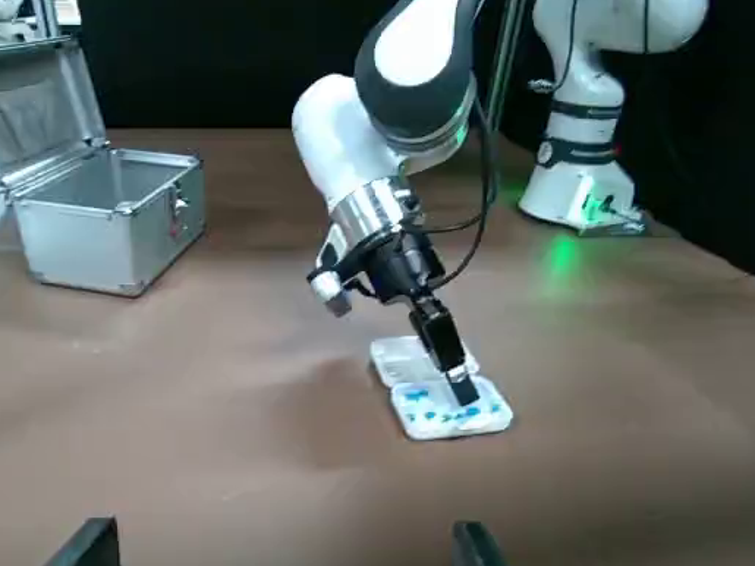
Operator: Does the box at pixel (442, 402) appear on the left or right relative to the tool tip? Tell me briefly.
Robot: Right.
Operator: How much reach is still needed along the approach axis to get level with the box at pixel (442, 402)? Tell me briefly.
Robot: About 409 mm, forward only.
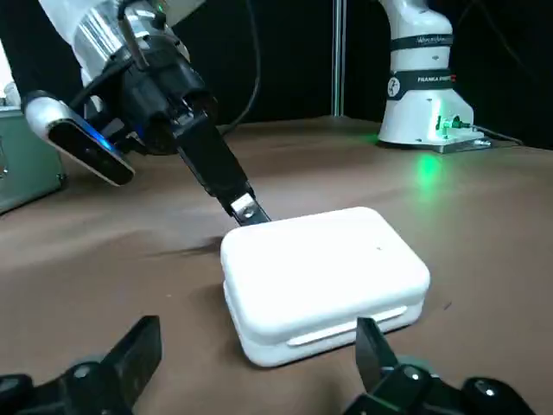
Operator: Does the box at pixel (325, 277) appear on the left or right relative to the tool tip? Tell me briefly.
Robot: Right.
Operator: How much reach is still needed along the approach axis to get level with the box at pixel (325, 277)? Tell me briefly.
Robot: About 22 mm, forward only.
